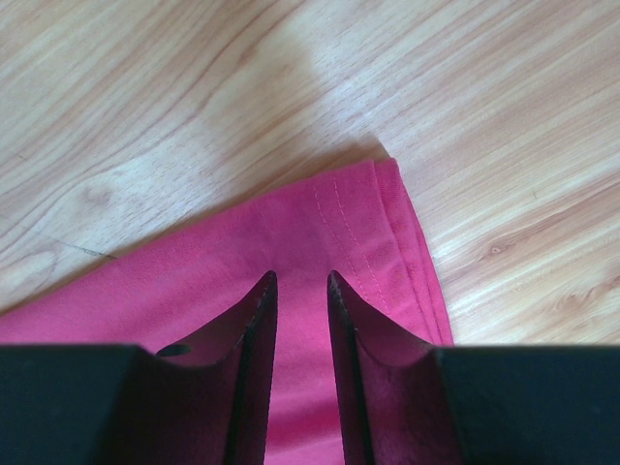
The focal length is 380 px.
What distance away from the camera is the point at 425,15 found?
0.113 metres

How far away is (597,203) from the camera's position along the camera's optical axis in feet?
0.507

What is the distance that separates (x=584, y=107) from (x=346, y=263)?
0.338ft

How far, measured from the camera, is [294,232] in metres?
0.139

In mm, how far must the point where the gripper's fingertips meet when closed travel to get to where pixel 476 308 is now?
88

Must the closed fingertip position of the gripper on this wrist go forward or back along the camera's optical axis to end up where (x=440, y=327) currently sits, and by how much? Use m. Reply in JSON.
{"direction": "forward", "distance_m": 0.023}

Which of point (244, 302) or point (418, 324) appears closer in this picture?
point (244, 302)

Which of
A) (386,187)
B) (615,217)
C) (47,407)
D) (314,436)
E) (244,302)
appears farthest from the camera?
(314,436)

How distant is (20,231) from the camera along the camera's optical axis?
13.3cm

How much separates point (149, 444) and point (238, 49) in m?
0.107

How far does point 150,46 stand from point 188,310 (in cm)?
9.6

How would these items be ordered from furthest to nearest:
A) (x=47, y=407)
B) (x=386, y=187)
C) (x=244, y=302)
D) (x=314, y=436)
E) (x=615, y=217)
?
(x=314, y=436) > (x=615, y=217) > (x=386, y=187) > (x=244, y=302) > (x=47, y=407)

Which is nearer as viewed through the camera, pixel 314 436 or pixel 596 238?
pixel 596 238

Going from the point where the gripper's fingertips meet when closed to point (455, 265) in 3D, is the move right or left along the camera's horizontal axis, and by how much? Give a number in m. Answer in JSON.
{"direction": "right", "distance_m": 0.066}

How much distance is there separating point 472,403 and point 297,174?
110 millimetres

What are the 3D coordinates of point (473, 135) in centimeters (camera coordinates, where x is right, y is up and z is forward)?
(6.0, 3.4, 13.4)

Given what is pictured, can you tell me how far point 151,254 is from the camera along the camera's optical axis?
0.454ft

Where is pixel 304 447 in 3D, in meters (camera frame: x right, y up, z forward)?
(-0.001, -0.110, 0.189)

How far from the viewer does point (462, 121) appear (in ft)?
0.430

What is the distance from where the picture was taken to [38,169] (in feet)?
0.404

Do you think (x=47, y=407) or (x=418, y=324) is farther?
(x=418, y=324)

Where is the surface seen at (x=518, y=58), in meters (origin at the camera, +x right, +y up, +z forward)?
(0.070, 0.057, 0.122)

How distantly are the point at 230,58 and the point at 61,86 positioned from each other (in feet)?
0.170

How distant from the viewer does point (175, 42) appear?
0.360 ft

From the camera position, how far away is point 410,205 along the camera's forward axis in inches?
5.60

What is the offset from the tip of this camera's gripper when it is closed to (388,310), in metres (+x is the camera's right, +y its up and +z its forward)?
(0.037, -0.014, 0.012)

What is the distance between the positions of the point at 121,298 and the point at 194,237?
0.133ft
